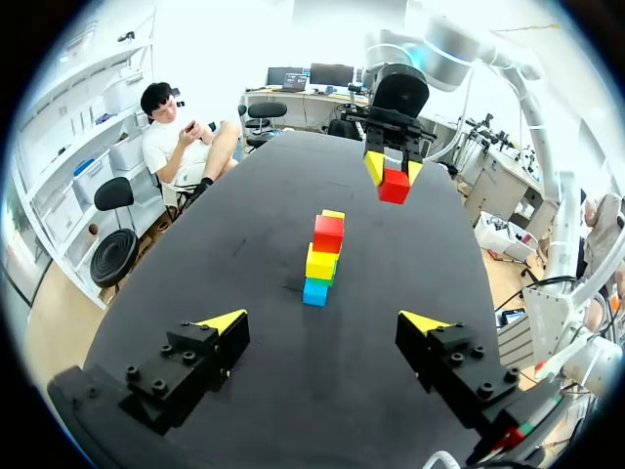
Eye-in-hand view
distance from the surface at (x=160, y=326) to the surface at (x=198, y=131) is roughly 43 in
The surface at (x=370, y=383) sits 8 in from the camera.
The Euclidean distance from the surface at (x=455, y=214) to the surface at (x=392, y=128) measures 14 in.
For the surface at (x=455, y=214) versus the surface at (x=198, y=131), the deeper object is the surface at (x=198, y=131).
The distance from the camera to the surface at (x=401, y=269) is 13 in.
